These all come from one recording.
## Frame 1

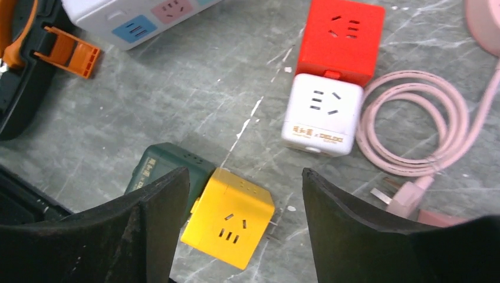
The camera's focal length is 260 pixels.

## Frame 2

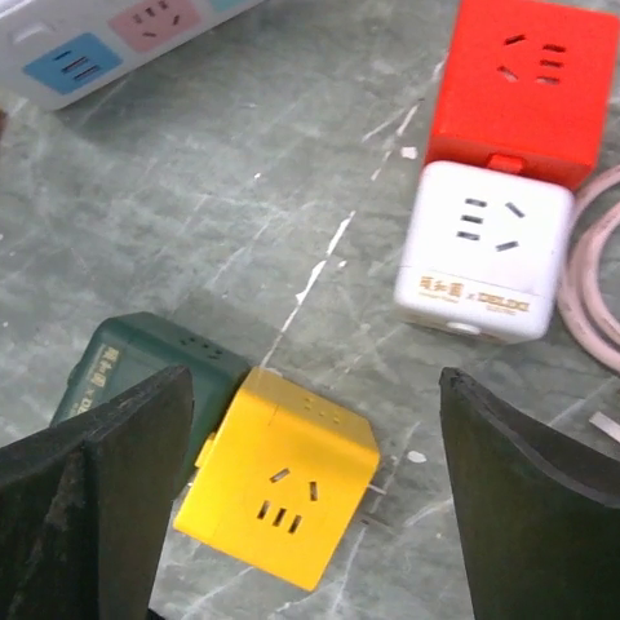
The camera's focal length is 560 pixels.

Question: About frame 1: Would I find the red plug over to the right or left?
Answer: Right.

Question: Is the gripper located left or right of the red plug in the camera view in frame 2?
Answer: Left.

